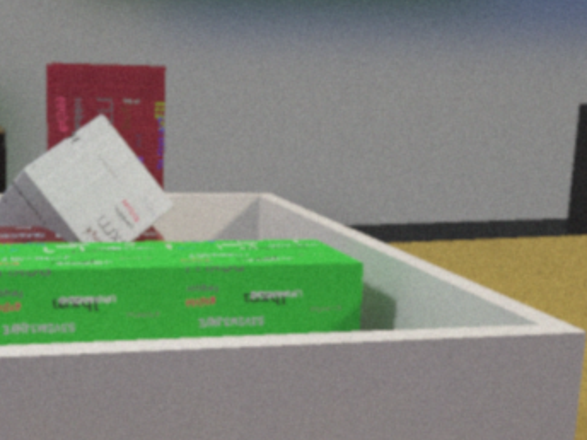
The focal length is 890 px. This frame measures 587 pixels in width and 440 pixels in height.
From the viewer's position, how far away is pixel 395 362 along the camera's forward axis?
1.069ft

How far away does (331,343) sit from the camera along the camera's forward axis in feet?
1.038

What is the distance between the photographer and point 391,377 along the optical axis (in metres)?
0.326

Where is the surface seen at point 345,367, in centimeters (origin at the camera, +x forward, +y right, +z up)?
(32.0, 1.9, -5.3)

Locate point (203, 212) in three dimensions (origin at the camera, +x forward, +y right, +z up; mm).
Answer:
(695, -70, 6)

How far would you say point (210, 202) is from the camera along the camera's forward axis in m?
0.696

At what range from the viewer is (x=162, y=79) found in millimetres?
704

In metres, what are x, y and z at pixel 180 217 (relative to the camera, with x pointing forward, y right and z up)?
(0.689, -0.089, 0.002)

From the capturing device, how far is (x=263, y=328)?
0.448 metres

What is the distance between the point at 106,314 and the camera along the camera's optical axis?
420mm

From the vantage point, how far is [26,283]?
0.405m

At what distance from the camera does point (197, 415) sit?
304mm
